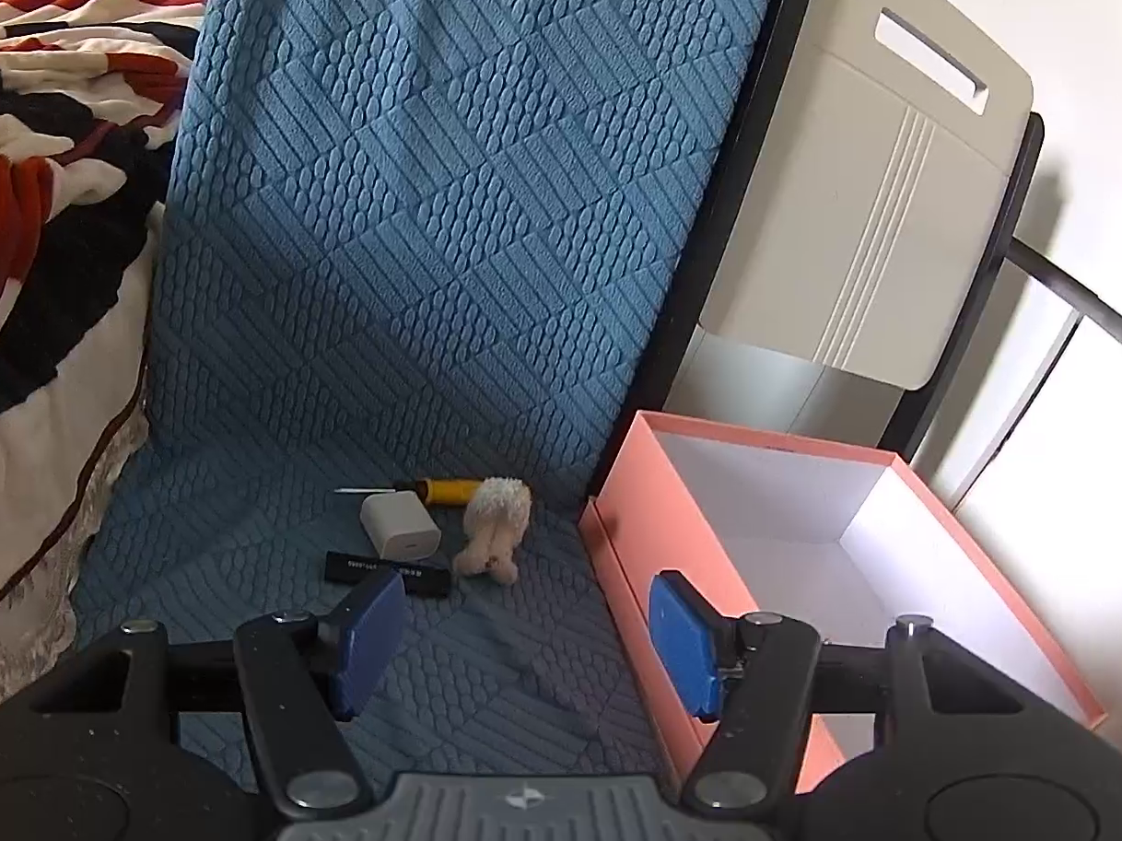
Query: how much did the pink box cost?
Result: Can't tell from a photo
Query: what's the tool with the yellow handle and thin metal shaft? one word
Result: Screwdriver
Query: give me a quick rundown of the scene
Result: A gripper with blue pads is facing a few small items lying on a blue quilted cloth, with an open pink box to the right. A patterned red, black and white blanket is on the left. A pale panel with a handle slot leans at the upper right.
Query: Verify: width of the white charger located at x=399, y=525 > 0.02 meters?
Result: yes
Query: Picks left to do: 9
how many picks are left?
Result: 9 picks
